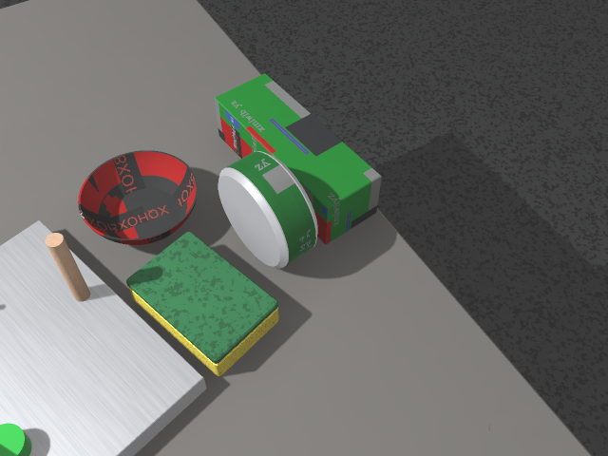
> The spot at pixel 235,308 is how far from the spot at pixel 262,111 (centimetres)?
18.0 centimeters
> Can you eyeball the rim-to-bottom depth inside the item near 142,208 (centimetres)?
2.7 centimeters
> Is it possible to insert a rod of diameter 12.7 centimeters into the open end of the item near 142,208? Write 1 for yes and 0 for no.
0
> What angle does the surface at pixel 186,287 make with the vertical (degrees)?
90°
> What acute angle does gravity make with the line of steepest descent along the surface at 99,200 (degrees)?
35°
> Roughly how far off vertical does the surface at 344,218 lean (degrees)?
0°
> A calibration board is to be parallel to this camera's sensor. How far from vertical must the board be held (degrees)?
53°
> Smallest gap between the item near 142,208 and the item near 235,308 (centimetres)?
0.8 centimeters
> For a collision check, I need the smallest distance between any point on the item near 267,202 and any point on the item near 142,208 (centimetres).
2.0 centimeters
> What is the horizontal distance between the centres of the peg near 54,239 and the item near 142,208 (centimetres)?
9.1 centimeters
